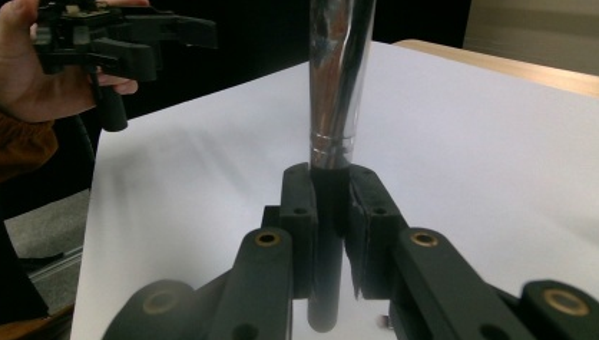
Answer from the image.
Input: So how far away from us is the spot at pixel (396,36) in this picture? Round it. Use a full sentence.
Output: In this image, the depth of the spot at pixel (396,36) is roughly 42in.
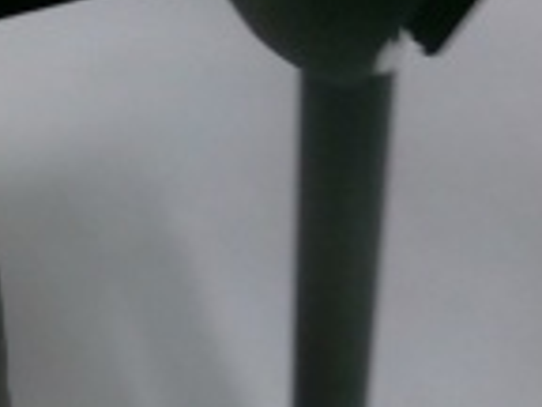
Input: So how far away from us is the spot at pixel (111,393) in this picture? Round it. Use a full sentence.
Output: In this image, the depth of the spot at pixel (111,393) is roughly 9in.
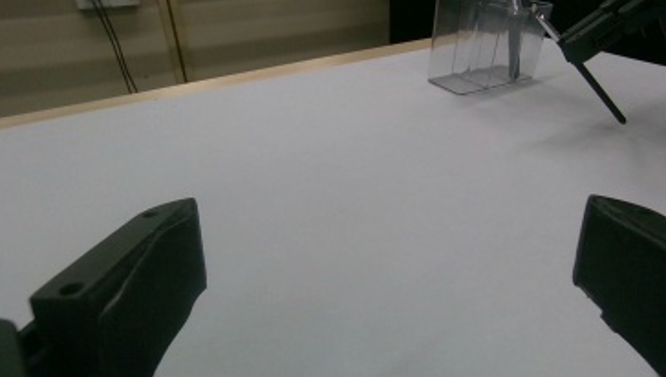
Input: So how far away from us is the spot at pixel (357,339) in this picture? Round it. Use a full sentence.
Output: In this image, the depth of the spot at pixel (357,339) is roughly 7in.
